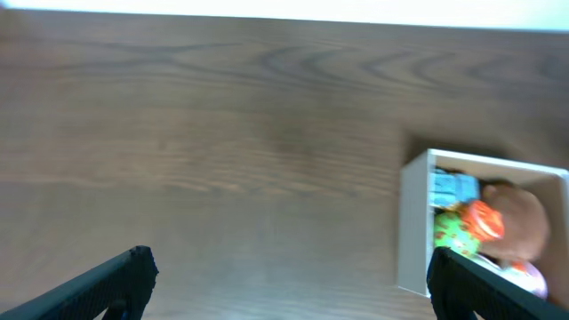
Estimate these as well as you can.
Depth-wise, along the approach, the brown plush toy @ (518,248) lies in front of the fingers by 8 inches.
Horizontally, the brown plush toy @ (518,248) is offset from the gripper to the right.
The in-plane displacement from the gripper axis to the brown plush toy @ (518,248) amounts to 12 inches to the right and 8 inches down.
